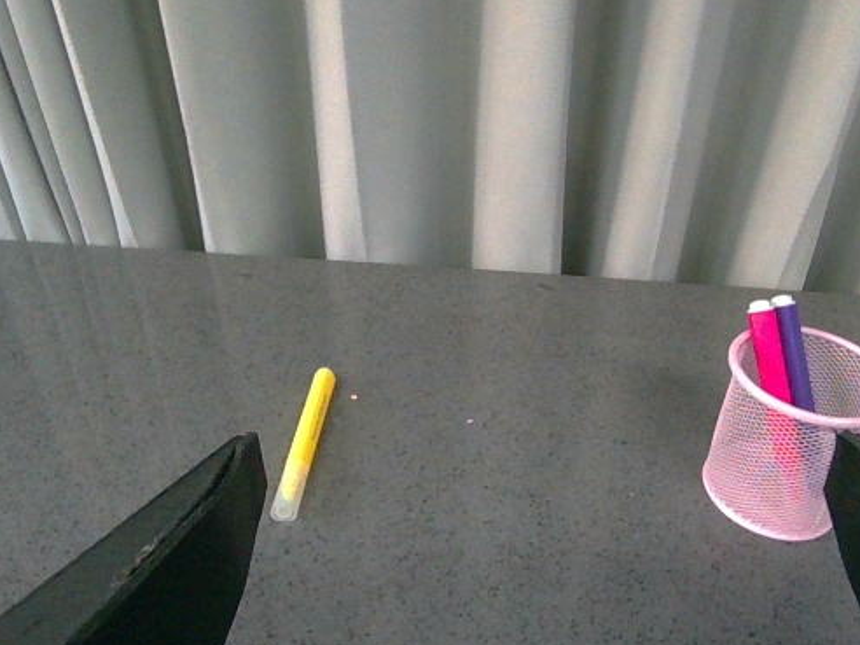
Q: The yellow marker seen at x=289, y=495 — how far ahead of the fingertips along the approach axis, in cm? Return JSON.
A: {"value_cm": 22.6}
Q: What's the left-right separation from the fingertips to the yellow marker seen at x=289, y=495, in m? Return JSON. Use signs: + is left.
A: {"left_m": 0.117}
